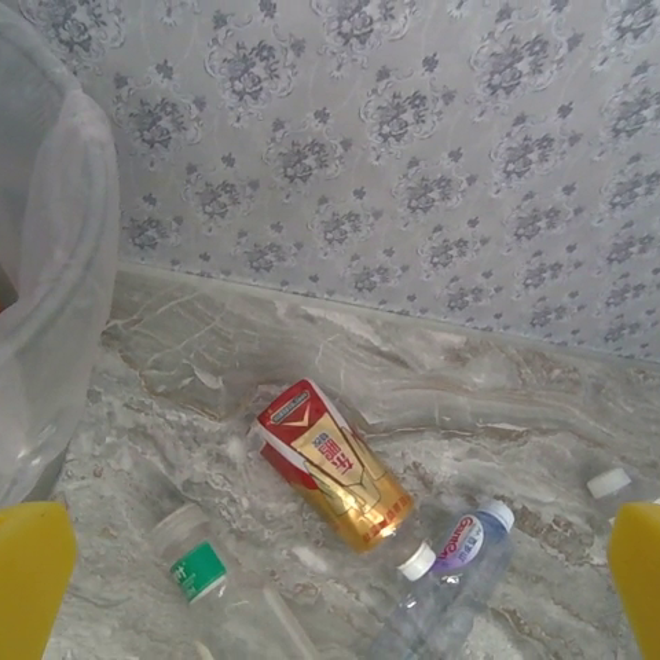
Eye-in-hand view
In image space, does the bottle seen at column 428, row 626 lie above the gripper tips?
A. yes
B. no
B
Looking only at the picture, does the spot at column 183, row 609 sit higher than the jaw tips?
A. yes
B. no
B
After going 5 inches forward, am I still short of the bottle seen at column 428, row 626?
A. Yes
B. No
A
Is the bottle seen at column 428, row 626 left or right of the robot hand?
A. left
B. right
B
